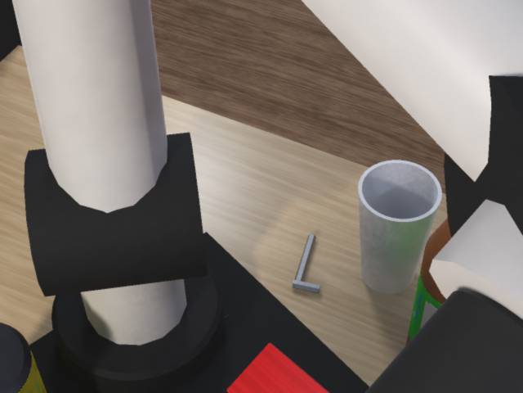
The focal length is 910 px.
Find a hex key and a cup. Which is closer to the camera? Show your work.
Hex key: pixel (303, 268), depth ≈ 78.2 cm
Cup: pixel (392, 237), depth ≈ 70.3 cm
Depths: 70.3 < 78.2
Closer to the camera: cup
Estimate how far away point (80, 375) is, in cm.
70.3
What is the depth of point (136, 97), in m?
0.56
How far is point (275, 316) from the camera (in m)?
0.76
